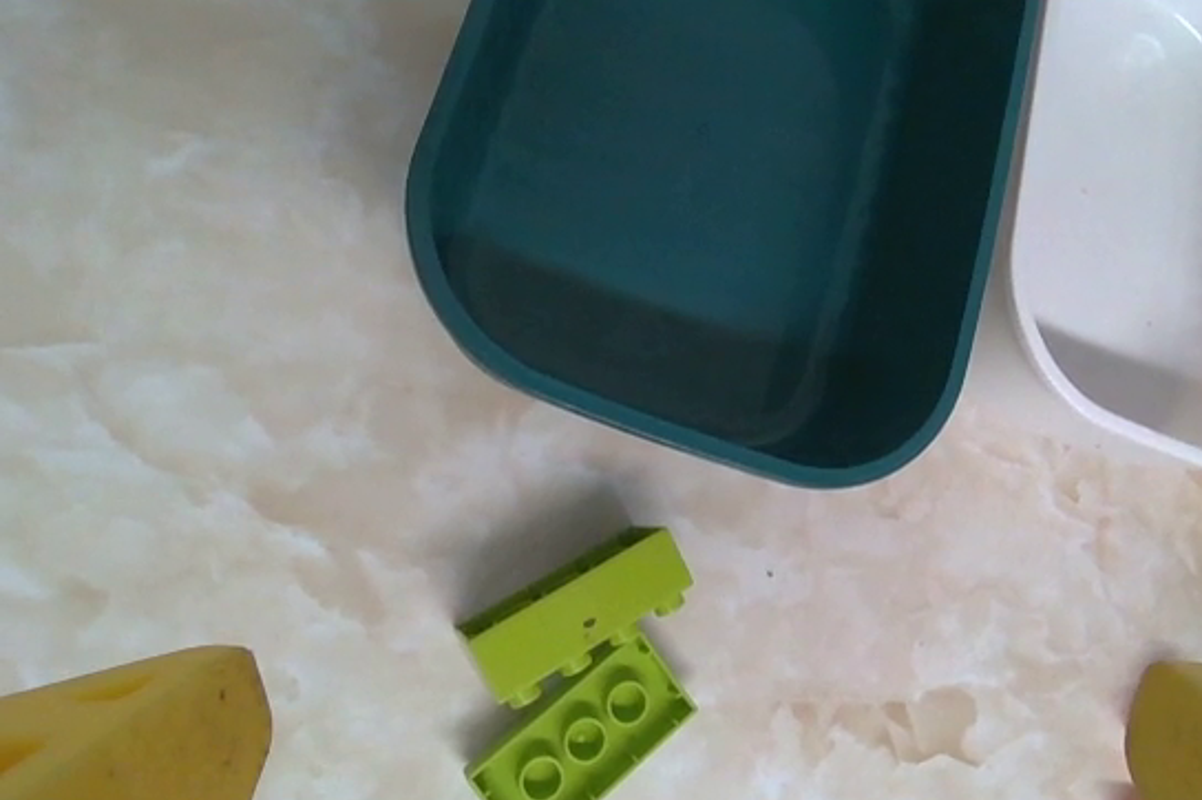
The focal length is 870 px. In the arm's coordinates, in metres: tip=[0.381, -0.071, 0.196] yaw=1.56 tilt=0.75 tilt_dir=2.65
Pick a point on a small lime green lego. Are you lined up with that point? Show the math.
Small lime green lego: pixel (546, 628)
Going straight down, the gripper lands at: (453, 604)
Error right in the image: about 0.021 m
Error up in the image: about -0.005 m
Image right, in the arm's axes = (cos(yaw), sin(yaw)) = (cos(1.56), sin(1.56)) = (0.011, 1.000)
Image up, in the arm's axes = (-sin(yaw), cos(yaw)) = (-1.000, 0.011)
Move = error right * image right + error up * image up = 0.021 * (0.011, 1.000) + (-0.005) * (-1.000, 0.011) = (0.005, 0.021) m
New position = tip + move = (0.381, -0.071) + (0.005, 0.021) = (0.386, -0.050) m
Length of the move = sqrt(0.005^2 + 0.021^2) = 0.022 m
Lined up (within 0.02 m)? 0.022 >= 0.02, so no
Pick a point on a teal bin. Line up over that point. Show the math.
Teal bin: pixel (714, 153)
Going straight down, the gripper lands at: (453, 604)
Error right in the image: about 0.080 m
Error up in the image: about 0.156 m
Image right, in the arm's axes = (cos(yaw), sin(yaw)) = (cos(1.56), sin(1.56)) = (0.011, 1.000)
Image up, in the arm's axes = (-sin(yaw), cos(yaw)) = (-1.000, 0.011)
Move = error right * image right + error up * image up = 0.080 * (0.011, 1.000) + 0.156 * (-1.000, 0.011) = (-0.155, 0.082) m
New position = tip + move = (0.381, -0.071) + (-0.155, 0.082) = (0.226, 0.011) m
Length of the move = sqrt((-0.155)^2 + 0.082^2) = 0.175 m
Lined up to begin with (within 0.02 m)? 0.175 >= 0.02, so no
